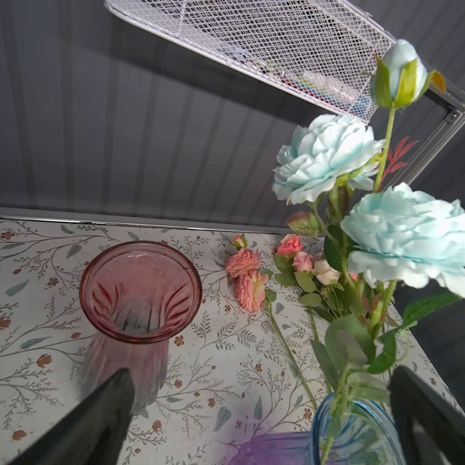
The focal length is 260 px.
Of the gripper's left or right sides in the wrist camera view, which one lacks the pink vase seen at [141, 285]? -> right
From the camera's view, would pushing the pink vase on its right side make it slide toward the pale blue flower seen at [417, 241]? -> no
